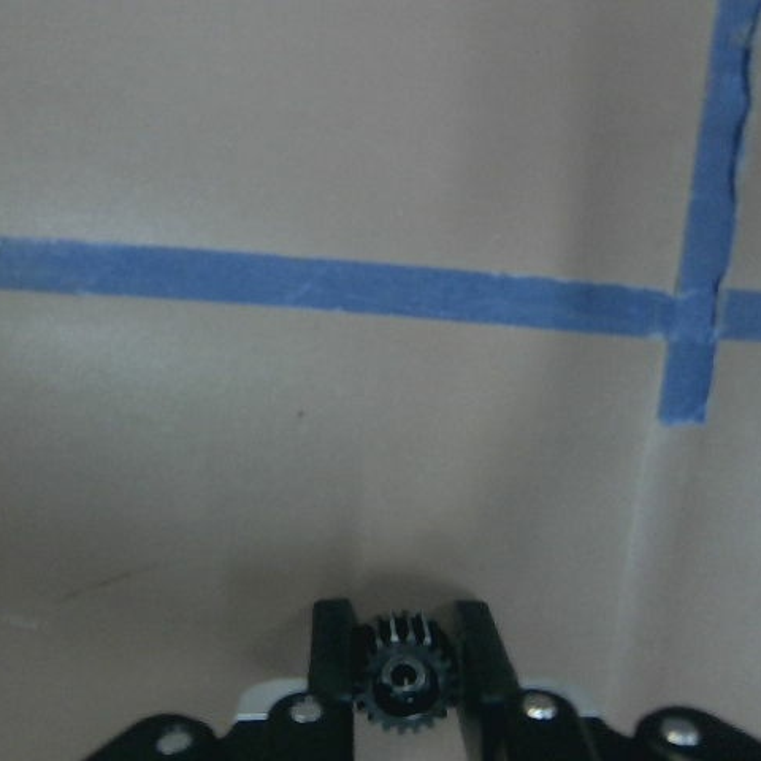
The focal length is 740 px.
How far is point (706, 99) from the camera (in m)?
0.140
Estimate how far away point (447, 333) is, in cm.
14.6
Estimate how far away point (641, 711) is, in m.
0.159
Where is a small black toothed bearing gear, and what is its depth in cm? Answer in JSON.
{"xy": [408, 685], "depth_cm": 13.6}
